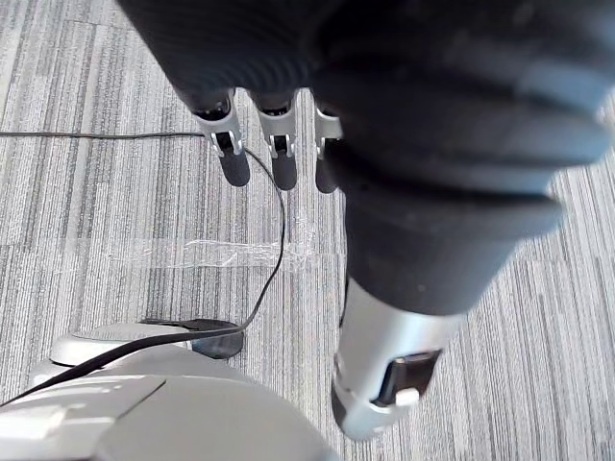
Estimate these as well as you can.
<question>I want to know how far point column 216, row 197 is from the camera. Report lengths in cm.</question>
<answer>60.3 cm</answer>
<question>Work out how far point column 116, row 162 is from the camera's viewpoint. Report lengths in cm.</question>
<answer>56.3 cm</answer>
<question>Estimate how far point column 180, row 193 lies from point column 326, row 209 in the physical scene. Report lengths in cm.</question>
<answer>30.7 cm</answer>
